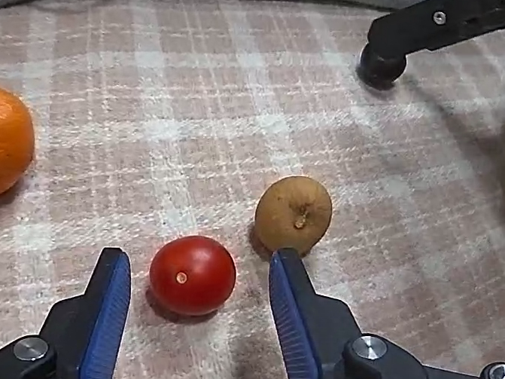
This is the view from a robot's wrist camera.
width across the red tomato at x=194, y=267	1.0 inches
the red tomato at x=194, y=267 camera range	4.9 inches
